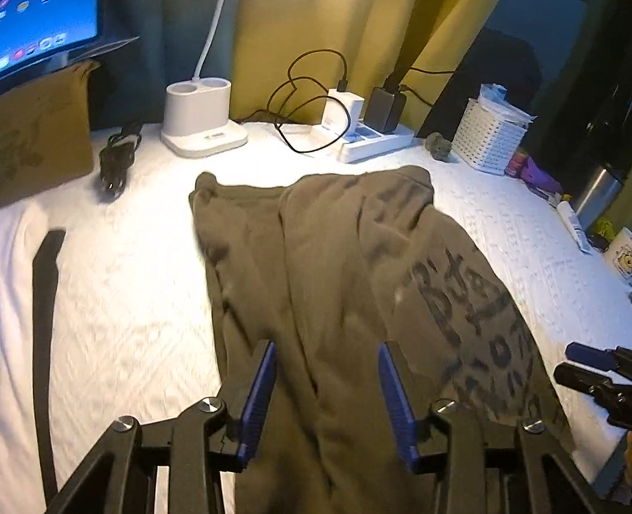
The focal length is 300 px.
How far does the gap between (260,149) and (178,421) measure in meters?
0.355

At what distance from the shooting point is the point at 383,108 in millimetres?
399

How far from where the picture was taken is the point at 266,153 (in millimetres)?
362

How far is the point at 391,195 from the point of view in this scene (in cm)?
28.7

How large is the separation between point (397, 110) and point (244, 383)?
1.432ft

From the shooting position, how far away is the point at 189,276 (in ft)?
0.693

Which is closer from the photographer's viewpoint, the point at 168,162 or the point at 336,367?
the point at 336,367

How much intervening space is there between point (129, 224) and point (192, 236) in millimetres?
64

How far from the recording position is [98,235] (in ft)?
0.701

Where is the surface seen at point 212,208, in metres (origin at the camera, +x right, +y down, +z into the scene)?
(-0.090, -0.042, 0.248)

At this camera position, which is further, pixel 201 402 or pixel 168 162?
pixel 168 162

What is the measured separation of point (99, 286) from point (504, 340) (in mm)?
311

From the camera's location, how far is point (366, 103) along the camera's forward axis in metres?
0.431

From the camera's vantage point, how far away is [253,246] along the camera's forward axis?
21.6cm

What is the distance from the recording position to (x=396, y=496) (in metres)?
0.107

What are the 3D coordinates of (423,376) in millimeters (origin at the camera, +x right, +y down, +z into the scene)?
(64, 72, 161)

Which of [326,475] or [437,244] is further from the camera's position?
[437,244]

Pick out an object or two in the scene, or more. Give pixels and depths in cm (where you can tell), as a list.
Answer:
- black strap (46, 322)
- steel flask (599, 190)
- mug (630, 258)
- white textured cover (136, 293): 19.0 cm
- olive-brown garment (331, 254): 21.8 cm
- cardboard box (14, 146)
